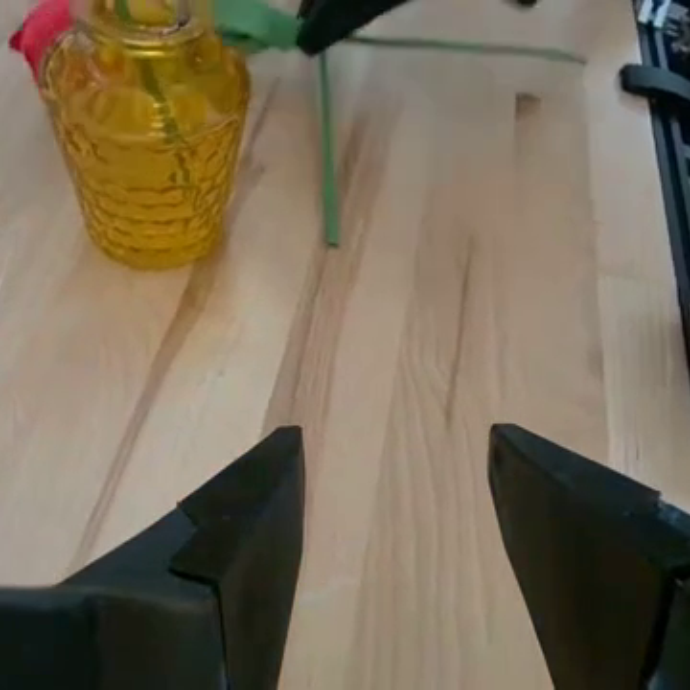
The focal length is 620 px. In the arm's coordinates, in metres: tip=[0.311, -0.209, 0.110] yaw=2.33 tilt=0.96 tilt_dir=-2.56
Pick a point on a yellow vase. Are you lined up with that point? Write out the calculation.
Yellow vase: at (148, 133)
Where the gripper would land if lowered straight down: (280, 600)
Error right in the picture ~ -0.063 m
Error up in the picture ~ 0.128 m
Picture right, in the arm's axes = (cos(yaw), sin(yaw)) = (cos(2.33), sin(2.33)) = (-0.688, 0.725)
Picture up, in the arm's axes = (-sin(yaw), cos(yaw)) = (-0.725, -0.688)
Move = error right * picture right + error up * picture up = -0.063 * (-0.688, 0.725) + 0.128 * (-0.725, -0.688) = (-0.049, -0.134) m
New position = tip + move = (0.311, -0.209) + (-0.049, -0.134) = (0.262, -0.343) m
Length of the move = sqrt((-0.049)**2 + (-0.134)**2) = 0.143 m
Lined up (within 0.02 m)? 0.143 >= 0.02, so no
